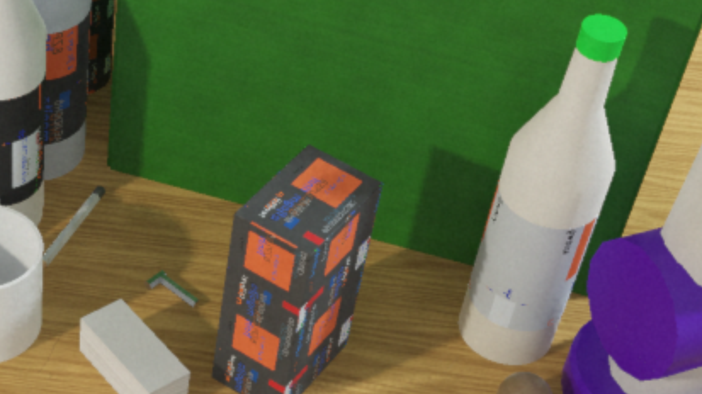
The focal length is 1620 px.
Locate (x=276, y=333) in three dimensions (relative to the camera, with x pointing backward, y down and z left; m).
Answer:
(-1.150, 0.098, 0.053)

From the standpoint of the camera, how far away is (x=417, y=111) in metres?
1.261

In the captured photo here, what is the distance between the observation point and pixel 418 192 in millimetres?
1315

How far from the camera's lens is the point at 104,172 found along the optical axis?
4.495ft

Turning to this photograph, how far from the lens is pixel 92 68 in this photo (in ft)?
4.647

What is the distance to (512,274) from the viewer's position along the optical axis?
3.989 ft

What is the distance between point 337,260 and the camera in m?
1.142

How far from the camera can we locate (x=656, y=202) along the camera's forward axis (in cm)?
144.7

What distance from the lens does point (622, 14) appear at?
45.92 inches

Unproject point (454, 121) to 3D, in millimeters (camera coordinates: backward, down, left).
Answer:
(-1260, -58, -79)

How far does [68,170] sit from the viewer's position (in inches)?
53.63

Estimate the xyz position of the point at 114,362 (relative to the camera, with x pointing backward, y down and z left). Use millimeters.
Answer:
(-1181, 122, 174)
